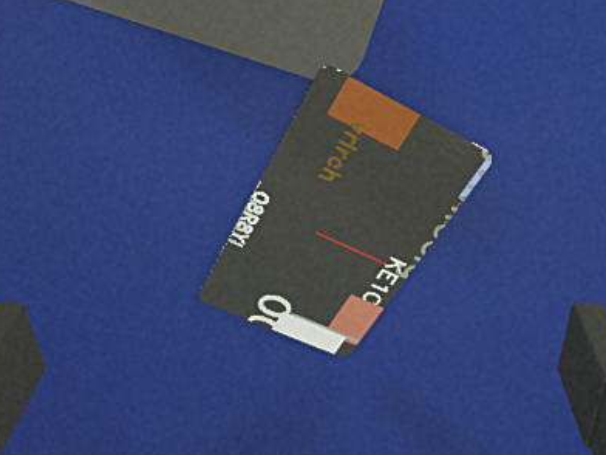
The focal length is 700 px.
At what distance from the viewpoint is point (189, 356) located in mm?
239

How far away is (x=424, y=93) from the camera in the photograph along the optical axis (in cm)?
18.6

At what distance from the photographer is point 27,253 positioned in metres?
0.22

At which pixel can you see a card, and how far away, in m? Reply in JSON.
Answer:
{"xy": [342, 214], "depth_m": 0.204}

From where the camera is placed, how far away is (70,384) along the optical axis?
0.25 metres

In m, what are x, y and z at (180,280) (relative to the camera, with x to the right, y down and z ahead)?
(-0.038, 0.017, 0.222)

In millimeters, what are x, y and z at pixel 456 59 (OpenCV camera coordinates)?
(39, -43, 180)

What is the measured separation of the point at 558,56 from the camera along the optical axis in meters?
0.18

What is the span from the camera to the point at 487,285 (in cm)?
21.8

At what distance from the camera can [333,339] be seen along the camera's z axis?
9.06 inches

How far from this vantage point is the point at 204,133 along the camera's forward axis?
0.20m
